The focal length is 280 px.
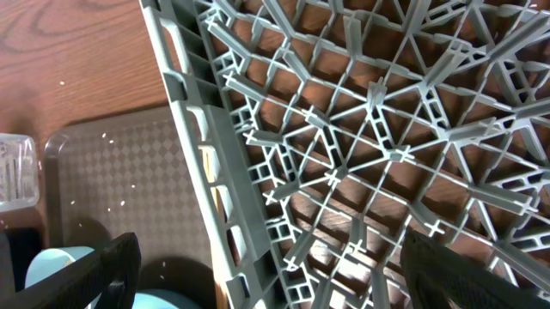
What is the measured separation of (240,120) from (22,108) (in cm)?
40.1

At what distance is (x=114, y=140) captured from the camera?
389 mm

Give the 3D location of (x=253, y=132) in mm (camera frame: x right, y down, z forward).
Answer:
(-17, -18, 252)

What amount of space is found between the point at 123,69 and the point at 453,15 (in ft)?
1.306

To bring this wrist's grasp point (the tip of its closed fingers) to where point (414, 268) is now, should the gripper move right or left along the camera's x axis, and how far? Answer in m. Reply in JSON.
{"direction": "right", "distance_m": 0.042}

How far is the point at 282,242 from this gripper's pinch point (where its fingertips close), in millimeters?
219

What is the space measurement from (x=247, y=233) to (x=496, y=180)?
227mm

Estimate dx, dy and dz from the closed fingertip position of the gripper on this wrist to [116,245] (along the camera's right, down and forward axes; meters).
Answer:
(-0.044, -0.008, -0.016)

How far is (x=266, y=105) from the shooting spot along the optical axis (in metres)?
0.312

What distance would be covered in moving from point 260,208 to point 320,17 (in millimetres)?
213

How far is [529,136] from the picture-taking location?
9.06 inches

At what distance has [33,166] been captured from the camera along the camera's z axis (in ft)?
1.416

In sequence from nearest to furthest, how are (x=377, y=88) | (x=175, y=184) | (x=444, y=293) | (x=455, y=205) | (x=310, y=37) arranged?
(x=444, y=293) < (x=377, y=88) < (x=455, y=205) < (x=310, y=37) < (x=175, y=184)

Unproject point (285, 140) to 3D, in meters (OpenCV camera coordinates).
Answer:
(0.014, -0.014, 0.298)

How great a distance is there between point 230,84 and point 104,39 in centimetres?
25.1

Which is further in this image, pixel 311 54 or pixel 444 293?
pixel 311 54

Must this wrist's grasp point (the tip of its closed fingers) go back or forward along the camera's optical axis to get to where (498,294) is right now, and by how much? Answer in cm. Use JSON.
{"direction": "back", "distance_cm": 3.7}

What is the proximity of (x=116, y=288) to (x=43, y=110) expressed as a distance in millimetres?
497

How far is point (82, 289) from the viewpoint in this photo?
6.4cm

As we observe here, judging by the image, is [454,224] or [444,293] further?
[454,224]

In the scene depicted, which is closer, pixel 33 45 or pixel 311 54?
pixel 311 54

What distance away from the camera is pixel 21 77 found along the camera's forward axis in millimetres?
458

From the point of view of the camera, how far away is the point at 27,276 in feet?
1.221

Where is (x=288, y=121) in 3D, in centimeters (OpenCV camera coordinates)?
(1.7, -3.4, 30.1)

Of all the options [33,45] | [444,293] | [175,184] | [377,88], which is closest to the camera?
[444,293]

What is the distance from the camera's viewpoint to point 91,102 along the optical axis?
408 millimetres

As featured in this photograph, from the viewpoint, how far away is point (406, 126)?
0.261 m
